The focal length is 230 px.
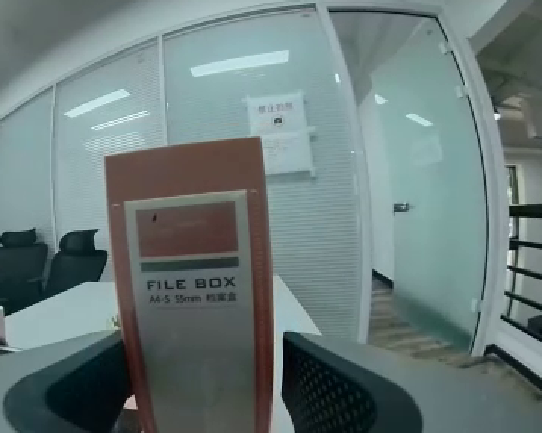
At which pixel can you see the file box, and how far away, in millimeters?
(186,335), 76 millimeters

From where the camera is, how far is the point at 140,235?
70 mm

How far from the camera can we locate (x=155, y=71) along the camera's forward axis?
128.1 centimetres

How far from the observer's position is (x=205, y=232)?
0.233 ft

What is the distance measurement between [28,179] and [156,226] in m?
2.442

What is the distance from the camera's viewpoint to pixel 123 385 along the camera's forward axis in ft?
0.205

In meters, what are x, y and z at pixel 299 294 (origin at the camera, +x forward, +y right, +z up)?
(1.324, 0.173, -0.447)

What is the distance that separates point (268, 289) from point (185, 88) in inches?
61.38

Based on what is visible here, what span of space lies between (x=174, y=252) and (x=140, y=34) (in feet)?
6.775

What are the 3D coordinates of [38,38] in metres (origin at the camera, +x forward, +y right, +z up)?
(1.222, -2.261, 1.998)

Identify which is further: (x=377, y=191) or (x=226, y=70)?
(x=377, y=191)

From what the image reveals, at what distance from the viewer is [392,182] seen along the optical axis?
2.168m

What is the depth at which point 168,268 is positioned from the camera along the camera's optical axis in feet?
0.226

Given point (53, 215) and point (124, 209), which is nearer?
point (124, 209)

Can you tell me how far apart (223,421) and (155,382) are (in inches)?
1.31

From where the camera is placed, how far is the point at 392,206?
2.195 metres

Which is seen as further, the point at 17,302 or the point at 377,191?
the point at 377,191

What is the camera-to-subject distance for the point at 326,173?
51.56 inches
